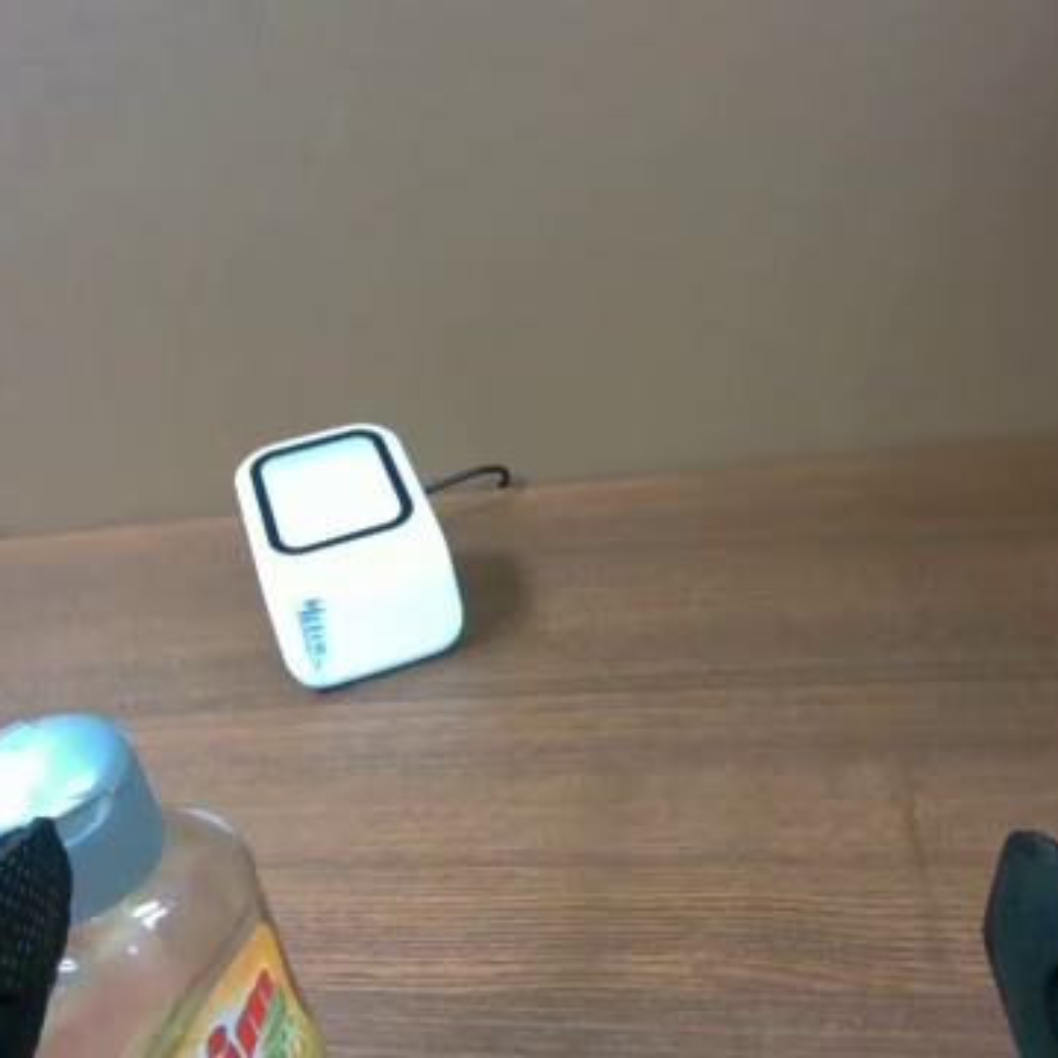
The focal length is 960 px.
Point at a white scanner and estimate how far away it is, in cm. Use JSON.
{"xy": [351, 556], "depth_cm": 45.1}
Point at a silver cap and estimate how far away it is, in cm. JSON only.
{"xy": [57, 768], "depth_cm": 16.0}
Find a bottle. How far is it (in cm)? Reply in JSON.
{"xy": [174, 985], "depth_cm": 16.9}
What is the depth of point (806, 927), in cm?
29.8
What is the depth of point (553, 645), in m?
0.464
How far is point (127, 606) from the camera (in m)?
0.571
